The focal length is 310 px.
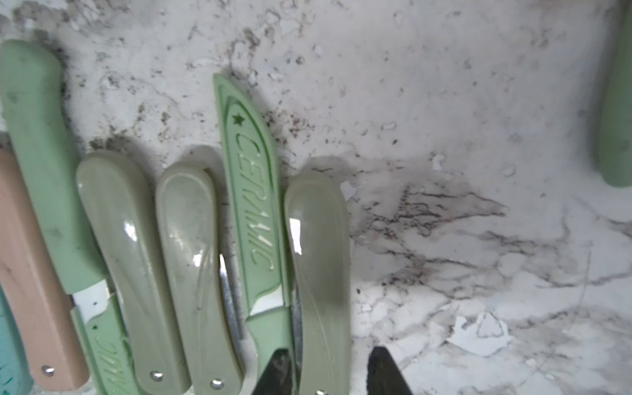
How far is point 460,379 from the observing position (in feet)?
0.457

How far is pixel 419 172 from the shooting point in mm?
116

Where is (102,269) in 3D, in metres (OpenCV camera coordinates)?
(-0.084, 0.026, 0.127)

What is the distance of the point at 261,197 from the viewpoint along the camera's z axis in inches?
4.55

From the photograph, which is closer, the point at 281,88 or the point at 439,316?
the point at 281,88

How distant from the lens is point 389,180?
117 millimetres

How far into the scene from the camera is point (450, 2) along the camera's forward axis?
0.100 m

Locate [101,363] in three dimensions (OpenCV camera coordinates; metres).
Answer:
(-0.092, 0.066, 0.138)

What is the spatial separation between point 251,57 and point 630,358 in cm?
19.2

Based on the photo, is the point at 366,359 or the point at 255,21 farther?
the point at 366,359

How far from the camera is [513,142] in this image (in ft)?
0.365

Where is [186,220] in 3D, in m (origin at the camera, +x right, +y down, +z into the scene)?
(-0.047, 0.008, 0.115)

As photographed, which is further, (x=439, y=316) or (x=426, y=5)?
(x=439, y=316)

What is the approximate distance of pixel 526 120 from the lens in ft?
0.357

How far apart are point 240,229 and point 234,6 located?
0.073 metres

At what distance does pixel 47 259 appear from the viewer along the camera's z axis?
12.4 cm

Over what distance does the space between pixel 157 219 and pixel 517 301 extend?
14.7 centimetres

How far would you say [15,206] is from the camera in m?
0.116

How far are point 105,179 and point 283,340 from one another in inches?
3.45

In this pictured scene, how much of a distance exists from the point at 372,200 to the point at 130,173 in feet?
0.294

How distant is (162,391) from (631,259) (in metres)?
0.197
